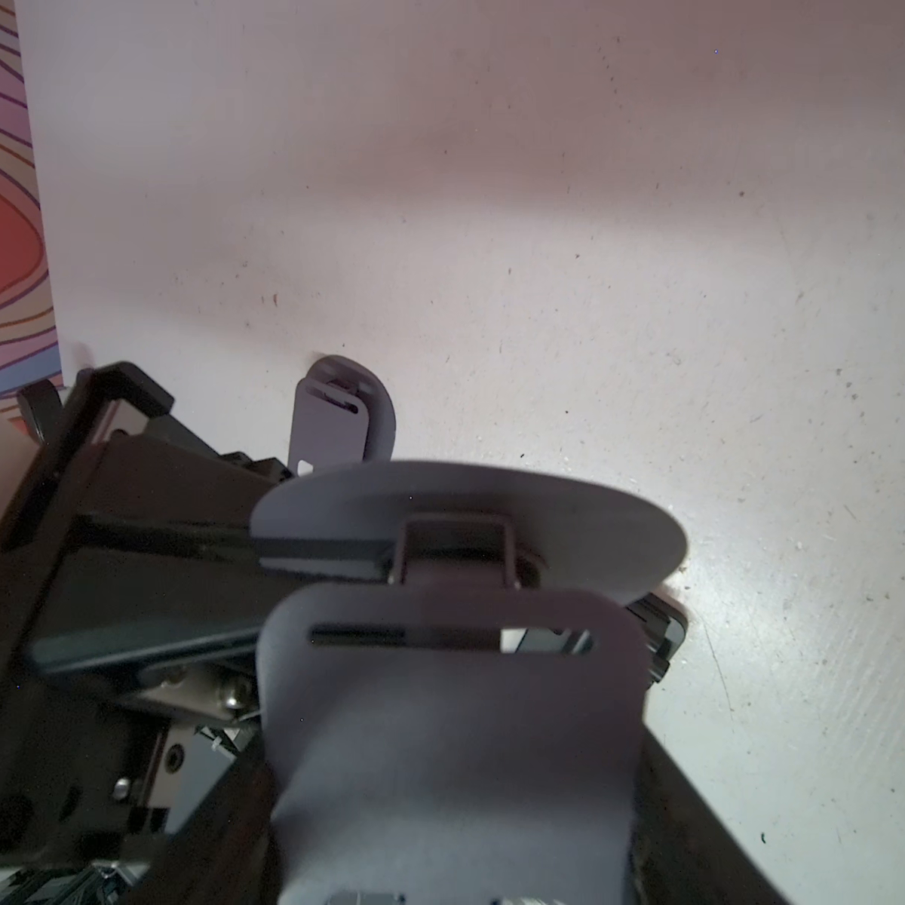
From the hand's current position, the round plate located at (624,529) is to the right.
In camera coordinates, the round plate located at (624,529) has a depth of 4 inches.
